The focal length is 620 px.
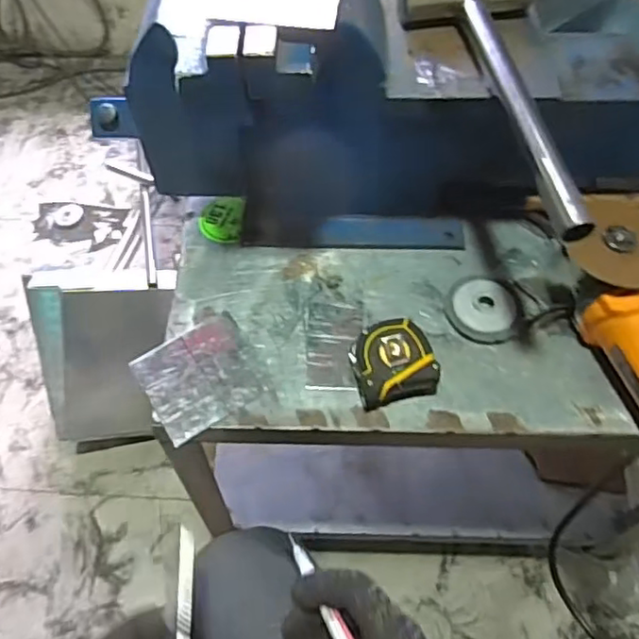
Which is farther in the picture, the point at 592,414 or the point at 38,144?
the point at 38,144

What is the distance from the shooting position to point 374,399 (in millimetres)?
558

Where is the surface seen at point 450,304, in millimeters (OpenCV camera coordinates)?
(131, -16, 631)

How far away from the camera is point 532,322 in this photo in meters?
0.623

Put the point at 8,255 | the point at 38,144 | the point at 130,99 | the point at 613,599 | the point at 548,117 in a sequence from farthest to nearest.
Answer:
the point at 38,144 > the point at 8,255 > the point at 613,599 > the point at 548,117 > the point at 130,99

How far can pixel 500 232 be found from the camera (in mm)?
689

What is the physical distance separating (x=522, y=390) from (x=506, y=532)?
0.396m

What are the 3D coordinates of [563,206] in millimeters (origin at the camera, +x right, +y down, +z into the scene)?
(173, -81, 448)

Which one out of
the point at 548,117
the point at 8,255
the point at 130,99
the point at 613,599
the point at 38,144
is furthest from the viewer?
the point at 38,144

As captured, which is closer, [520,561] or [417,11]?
[417,11]

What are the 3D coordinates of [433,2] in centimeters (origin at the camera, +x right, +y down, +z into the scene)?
(10.4, -29.1, 56.0)

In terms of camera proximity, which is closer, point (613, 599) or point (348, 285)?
point (348, 285)

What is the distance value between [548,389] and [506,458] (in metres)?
0.360

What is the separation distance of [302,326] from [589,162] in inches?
13.71

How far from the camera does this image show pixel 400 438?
22.55 inches

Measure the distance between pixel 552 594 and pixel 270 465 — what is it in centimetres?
46.9

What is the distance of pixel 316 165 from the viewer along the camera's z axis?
642 mm

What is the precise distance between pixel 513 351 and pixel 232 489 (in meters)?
0.514

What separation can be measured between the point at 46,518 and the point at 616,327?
92.3 centimetres

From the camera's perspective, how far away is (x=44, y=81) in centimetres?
158.4

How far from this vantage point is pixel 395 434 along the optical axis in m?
0.572

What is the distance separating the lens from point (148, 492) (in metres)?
1.066

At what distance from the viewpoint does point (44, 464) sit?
1.088 metres
